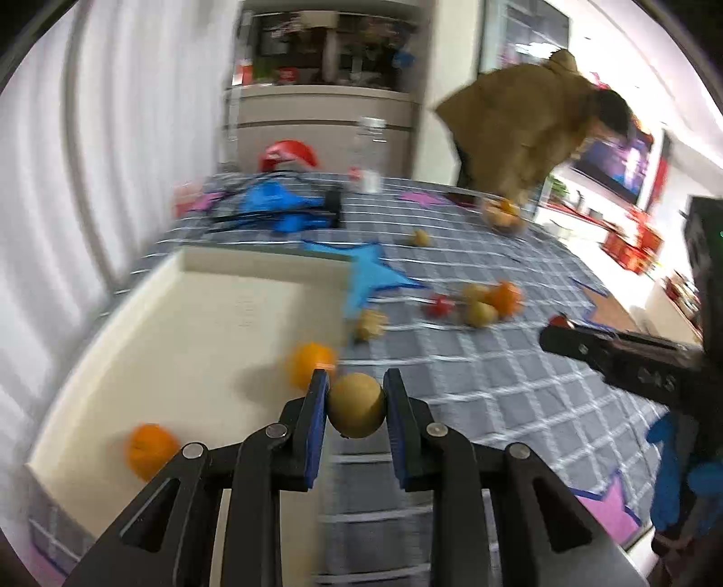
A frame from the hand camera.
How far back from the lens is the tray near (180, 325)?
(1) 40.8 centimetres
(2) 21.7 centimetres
2
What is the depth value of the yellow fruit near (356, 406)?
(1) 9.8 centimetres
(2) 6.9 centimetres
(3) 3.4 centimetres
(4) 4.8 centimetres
1
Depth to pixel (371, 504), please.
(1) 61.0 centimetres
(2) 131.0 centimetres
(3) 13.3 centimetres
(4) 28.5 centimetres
3
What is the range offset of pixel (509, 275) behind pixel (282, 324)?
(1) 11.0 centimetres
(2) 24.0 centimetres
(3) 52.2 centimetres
1
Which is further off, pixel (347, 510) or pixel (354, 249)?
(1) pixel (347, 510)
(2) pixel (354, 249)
2
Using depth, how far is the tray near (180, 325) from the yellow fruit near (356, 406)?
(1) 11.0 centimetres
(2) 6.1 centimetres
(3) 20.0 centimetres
3
